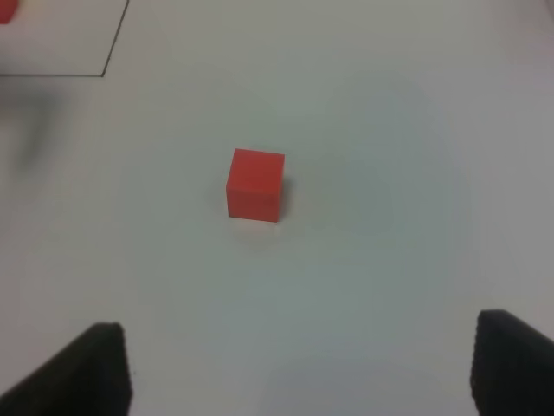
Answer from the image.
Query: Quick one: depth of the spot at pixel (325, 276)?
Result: 390mm
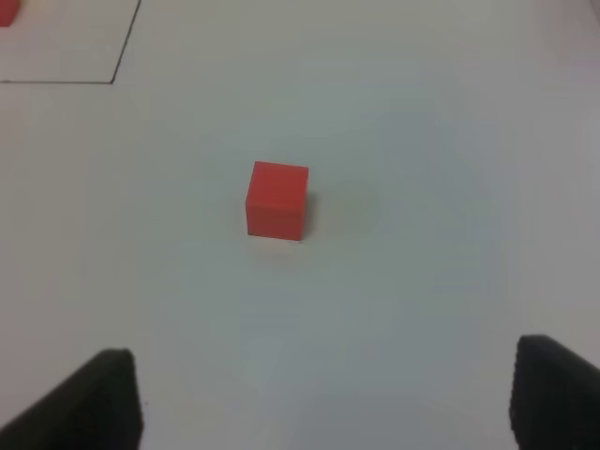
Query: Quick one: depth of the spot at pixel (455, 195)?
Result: 451mm
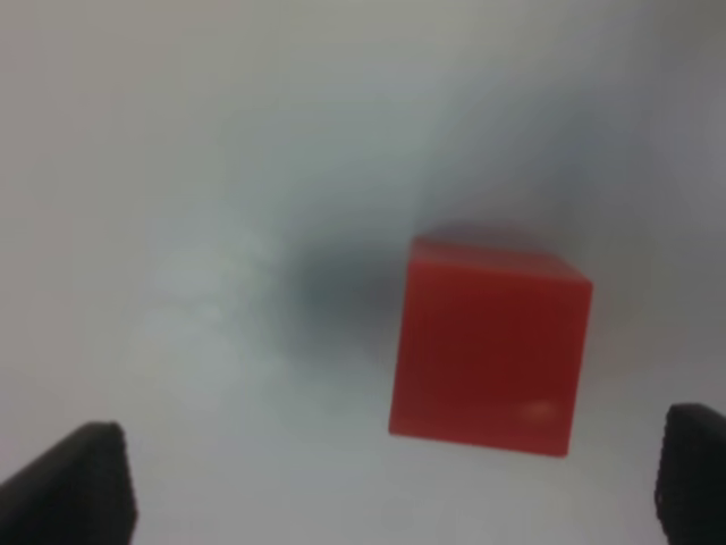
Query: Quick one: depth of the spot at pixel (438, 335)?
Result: 144mm
